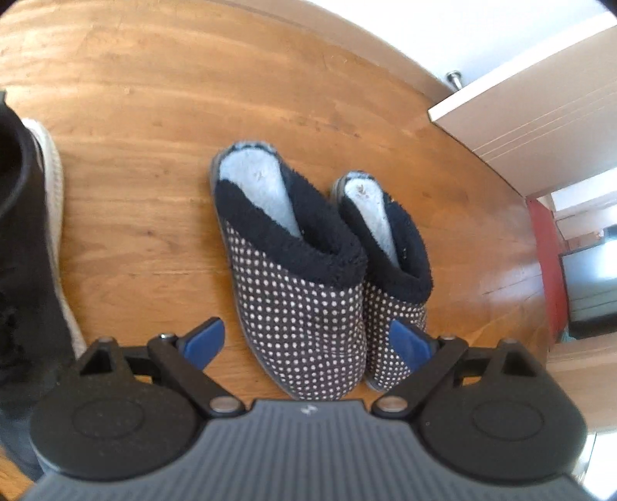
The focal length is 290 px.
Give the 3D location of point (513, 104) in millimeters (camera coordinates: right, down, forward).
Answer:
(385, -276, 383)

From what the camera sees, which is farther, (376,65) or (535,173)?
(535,173)

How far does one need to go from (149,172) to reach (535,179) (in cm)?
95.9

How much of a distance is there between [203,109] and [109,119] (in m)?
0.088

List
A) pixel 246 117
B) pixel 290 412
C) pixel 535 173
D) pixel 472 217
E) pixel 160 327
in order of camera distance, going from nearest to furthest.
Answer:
pixel 290 412
pixel 160 327
pixel 246 117
pixel 472 217
pixel 535 173

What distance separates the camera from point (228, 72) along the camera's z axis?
0.788 ft

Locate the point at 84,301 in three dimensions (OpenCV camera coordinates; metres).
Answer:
(-0.161, 0.038, 0.148)

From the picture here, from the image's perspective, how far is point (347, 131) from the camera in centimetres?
31.3

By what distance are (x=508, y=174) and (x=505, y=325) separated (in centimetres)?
43.7

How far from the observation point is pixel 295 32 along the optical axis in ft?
1.022

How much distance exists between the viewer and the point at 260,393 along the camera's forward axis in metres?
0.210

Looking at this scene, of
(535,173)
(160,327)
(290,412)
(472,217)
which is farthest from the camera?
(535,173)

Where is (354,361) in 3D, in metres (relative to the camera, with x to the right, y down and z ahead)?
(0.036, 0.097, 0.226)

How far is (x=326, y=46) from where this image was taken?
1.124 feet

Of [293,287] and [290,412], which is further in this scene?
[293,287]

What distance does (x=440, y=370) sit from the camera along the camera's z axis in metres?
0.071

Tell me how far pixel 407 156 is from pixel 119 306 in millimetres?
387

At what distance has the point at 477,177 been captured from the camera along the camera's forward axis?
52.9 centimetres

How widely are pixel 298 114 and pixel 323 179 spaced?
0.079 m

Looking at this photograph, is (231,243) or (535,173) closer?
(231,243)

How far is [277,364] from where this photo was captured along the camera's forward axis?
0.205 metres

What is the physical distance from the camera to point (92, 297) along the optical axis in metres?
0.152

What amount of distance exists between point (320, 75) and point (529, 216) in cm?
92.2
